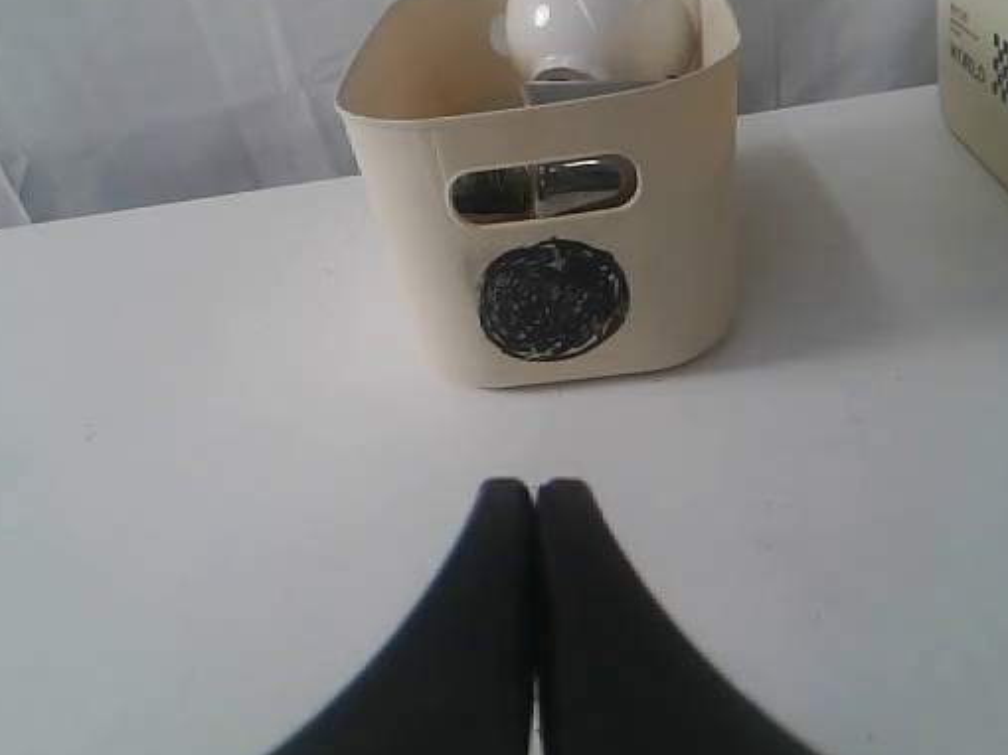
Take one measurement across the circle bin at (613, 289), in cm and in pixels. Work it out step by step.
Physical size ~ 15.6 cm
Edges: (371, 202), (733, 147)
Size in pixels = sqrt((733 - 371)**2 + (202 - 147)**2) = 366 px
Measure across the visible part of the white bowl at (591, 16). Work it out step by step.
Physical size ~ 10.2 cm
Edges: (506, 13), (690, 13)
Size in pixels = 690 - 506 = 184 px
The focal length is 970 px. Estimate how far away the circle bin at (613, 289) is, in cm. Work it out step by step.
Distance = focal length * physical size / size in pixels = 970 * 15.6 / 366 = 41.3 cm
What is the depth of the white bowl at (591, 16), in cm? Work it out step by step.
Distance = focal length * physical size / size in pixels = 970 * 10.2 / 184 = 53.8 cm
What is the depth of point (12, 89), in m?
0.778
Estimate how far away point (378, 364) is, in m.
0.503
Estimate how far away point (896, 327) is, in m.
0.459
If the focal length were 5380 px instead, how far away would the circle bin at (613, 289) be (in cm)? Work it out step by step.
Distance = focal length * physical size / size in pixels = 5380 * 15.6 / 366 = 229.3 cm
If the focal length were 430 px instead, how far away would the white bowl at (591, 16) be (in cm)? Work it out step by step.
Distance = focal length * physical size / size in pixels = 430 * 10.2 / 184 = 23.8 cm
